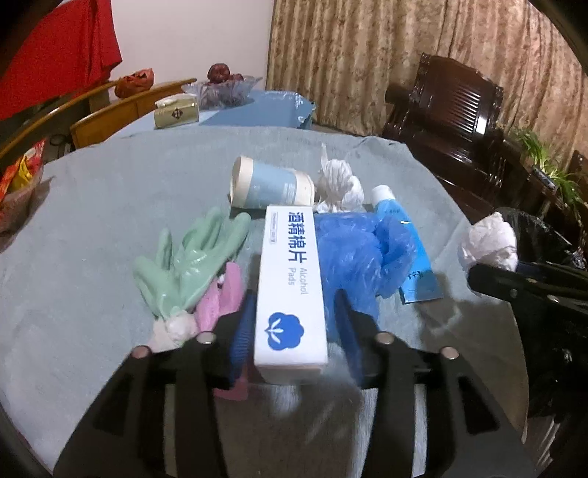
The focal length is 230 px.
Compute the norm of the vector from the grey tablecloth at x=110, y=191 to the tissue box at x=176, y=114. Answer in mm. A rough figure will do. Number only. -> 296
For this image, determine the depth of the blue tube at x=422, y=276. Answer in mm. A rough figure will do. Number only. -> 180
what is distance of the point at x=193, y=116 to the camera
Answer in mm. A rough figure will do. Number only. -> 460
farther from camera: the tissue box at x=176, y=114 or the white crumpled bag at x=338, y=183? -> tissue box
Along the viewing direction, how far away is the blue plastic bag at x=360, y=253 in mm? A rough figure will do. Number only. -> 140
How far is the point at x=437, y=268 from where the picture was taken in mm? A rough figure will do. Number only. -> 189
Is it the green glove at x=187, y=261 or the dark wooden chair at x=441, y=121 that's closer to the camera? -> green glove
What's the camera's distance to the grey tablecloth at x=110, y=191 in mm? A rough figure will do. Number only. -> 253
